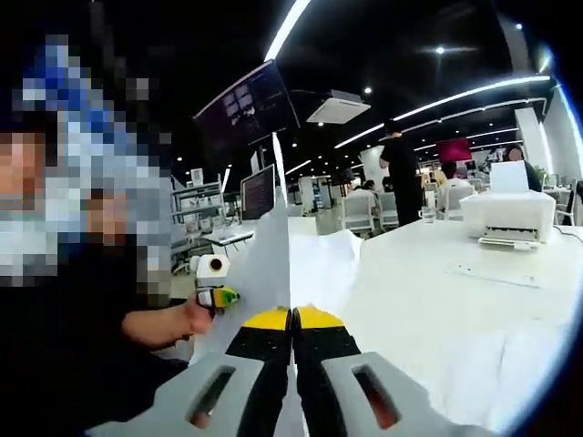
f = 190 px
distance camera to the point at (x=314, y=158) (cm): 486.4
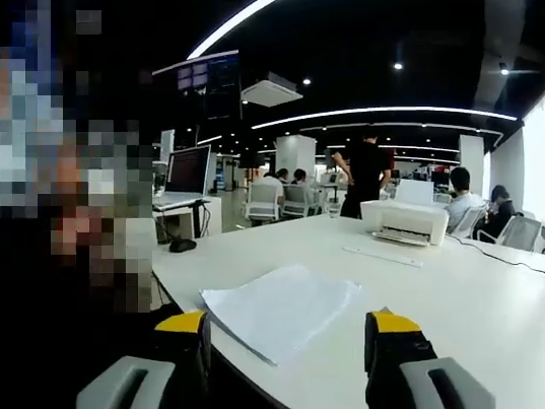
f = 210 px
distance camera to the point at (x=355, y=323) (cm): 31.2
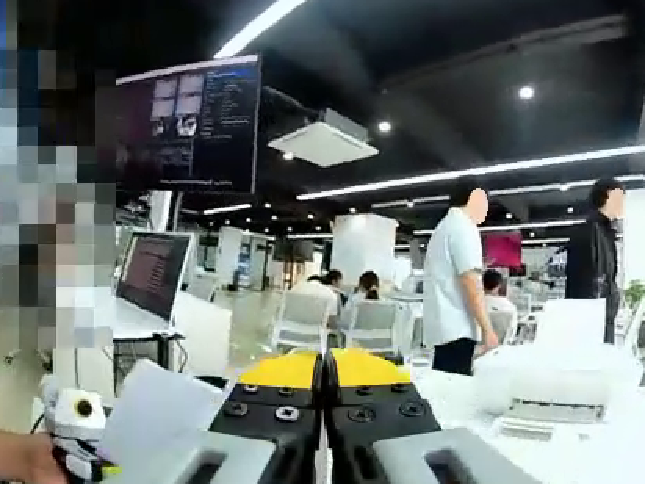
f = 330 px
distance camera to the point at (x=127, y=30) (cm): 217.1
